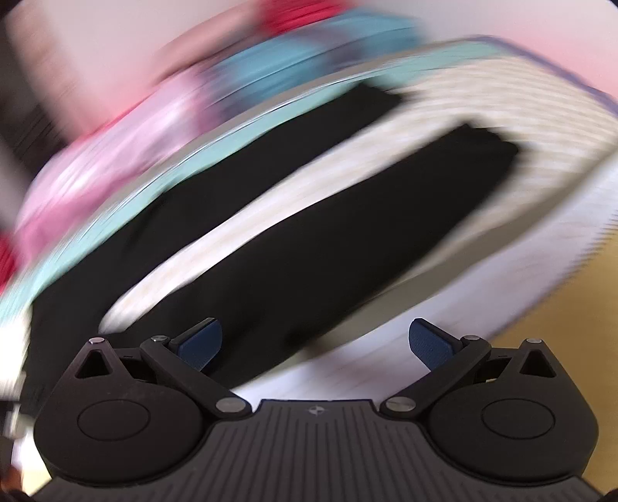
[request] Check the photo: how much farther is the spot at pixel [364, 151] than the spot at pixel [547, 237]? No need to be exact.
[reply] Close to 0.13 m.
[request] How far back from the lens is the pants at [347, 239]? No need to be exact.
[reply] 0.24 m from the camera.
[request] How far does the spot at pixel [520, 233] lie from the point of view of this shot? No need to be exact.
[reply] 0.20 m from the camera.
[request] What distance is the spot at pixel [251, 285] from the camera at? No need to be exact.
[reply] I'd say 0.24 m.
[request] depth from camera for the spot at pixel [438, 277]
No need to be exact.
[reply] Around 0.20 m.
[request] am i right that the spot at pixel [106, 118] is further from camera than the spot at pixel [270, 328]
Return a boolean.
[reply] true
